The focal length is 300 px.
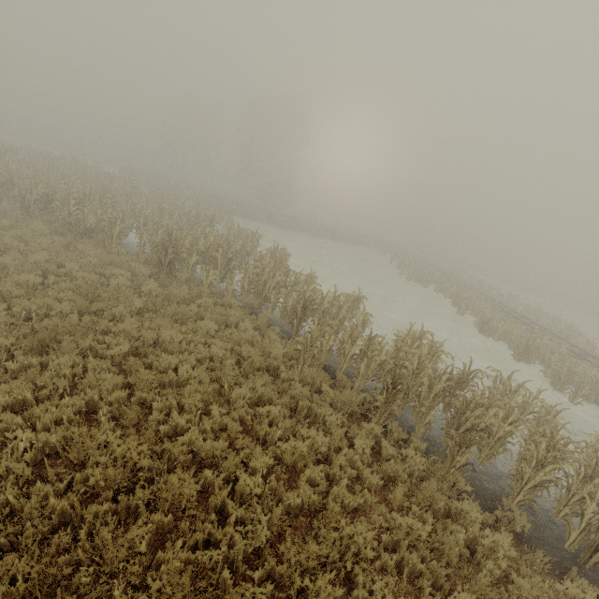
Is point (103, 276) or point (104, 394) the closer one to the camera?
point (104, 394)

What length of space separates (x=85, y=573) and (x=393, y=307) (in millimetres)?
19026

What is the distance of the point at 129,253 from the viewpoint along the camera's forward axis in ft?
43.0

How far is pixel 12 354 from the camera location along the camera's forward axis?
6547 mm

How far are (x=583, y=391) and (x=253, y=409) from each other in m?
13.9

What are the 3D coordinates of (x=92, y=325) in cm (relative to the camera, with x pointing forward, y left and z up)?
(757, 524, -65)

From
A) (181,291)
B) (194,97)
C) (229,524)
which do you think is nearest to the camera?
(229,524)

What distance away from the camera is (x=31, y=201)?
15.3 metres

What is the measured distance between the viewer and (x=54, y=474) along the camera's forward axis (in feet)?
14.9

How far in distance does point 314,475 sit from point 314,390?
280 centimetres

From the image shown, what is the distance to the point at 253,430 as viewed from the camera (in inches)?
249

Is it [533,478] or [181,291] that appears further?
[181,291]

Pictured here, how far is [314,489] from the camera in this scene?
5.24 meters

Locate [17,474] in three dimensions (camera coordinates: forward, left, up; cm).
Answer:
(419, 395, -244)

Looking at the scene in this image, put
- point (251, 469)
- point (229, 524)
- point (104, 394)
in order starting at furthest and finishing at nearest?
1. point (104, 394)
2. point (251, 469)
3. point (229, 524)

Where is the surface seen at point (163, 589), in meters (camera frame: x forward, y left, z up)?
(3.38, 1.54, -3.27)

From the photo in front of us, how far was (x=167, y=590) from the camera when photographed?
11.1 ft

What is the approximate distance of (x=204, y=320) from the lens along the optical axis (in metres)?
9.74

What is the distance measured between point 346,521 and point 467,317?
22.7m

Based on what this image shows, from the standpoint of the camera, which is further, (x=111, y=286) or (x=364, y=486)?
(x=111, y=286)
